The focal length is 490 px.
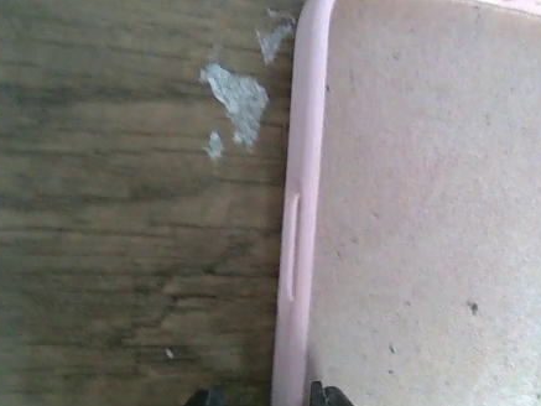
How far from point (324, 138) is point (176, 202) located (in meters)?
0.032

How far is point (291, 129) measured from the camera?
0.313 feet

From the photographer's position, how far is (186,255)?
93 millimetres

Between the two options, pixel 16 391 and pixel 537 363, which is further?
pixel 537 363

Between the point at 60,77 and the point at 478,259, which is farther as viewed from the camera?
the point at 478,259

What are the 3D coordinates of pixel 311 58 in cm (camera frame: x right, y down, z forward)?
(0.8, -2.7, 9.3)

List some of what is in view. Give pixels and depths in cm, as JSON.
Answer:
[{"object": "case", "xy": [458, 224], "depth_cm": 10.6}]

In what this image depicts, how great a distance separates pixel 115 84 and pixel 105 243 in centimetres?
2.9

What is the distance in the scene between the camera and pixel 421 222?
10.3cm

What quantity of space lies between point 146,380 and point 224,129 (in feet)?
0.166

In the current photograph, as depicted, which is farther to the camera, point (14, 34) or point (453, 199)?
point (453, 199)

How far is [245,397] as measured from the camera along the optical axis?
96 millimetres

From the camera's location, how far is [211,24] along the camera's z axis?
0.093 meters

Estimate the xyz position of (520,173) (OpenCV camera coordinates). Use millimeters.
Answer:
(56, -6, 109)

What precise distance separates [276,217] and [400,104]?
0.114ft

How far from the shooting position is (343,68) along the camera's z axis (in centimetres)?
9.9

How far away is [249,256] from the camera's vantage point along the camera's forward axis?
0.314 feet

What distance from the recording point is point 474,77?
0.347 feet
